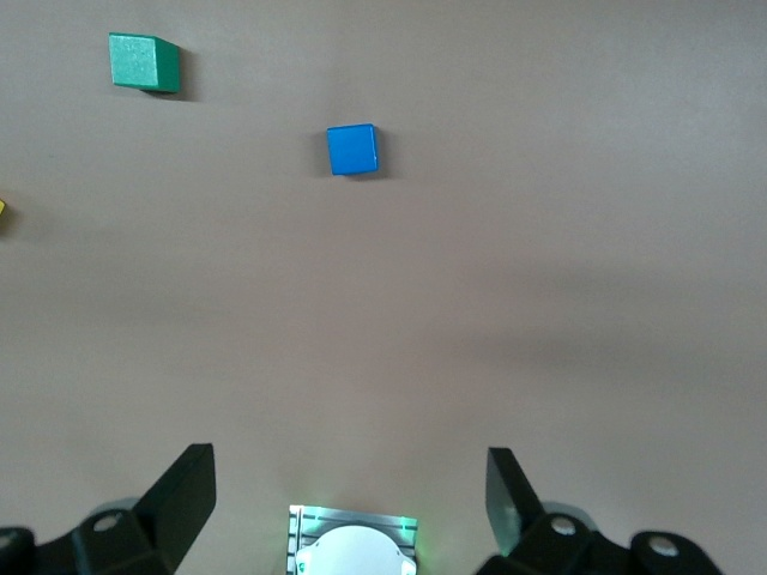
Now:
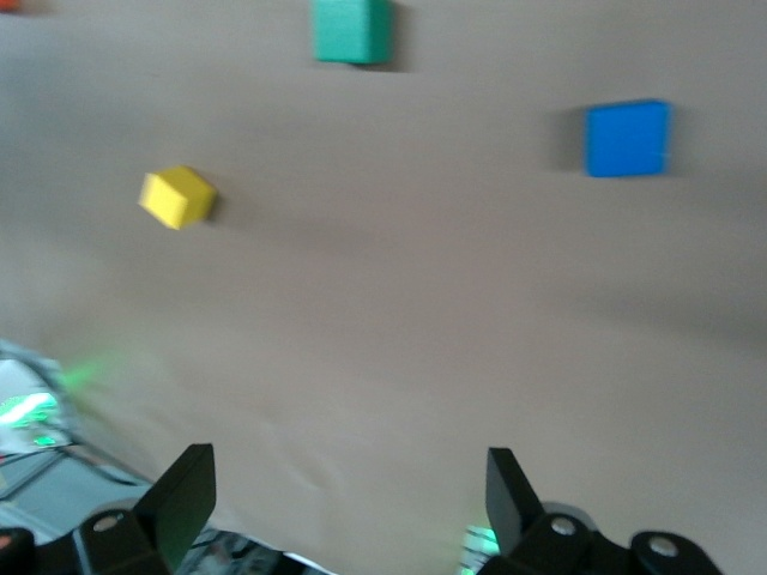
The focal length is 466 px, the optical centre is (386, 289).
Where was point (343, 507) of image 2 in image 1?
hidden
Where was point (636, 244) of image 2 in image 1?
[377, 228]
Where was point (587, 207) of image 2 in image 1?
[341, 202]
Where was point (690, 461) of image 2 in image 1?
[442, 394]
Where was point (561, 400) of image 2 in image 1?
[346, 363]
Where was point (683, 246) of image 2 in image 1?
[407, 226]
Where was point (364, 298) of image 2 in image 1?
[171, 297]
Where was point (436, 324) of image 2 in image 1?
[238, 311]
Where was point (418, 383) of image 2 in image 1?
[227, 372]
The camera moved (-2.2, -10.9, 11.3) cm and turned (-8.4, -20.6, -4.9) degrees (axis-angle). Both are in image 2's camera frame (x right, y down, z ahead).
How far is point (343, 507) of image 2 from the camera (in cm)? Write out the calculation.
Same point in image 1: hidden, so can't triangulate
Estimated depth ≈ 74.0 cm
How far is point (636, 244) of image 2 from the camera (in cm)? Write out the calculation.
Same point in image 1: (377, 228)
Lens distortion: small
Corrected for the turn = (377, 228) rotated by (8.4, 20.6, 4.9) degrees = (563, 157)
Parallax in y = 157 − 244 = -87 px
Pixels from centre = 157 − 289 = -132 px
Depth = (focal length × move down − pixels from centre × move ahead) / parallax = (466 × (-10.9) − (-132) × 11.3) / (-87) = (-5079.4 − (-1491.6)) / (-87) = -3587.8 / (-87) = 41.2 cm
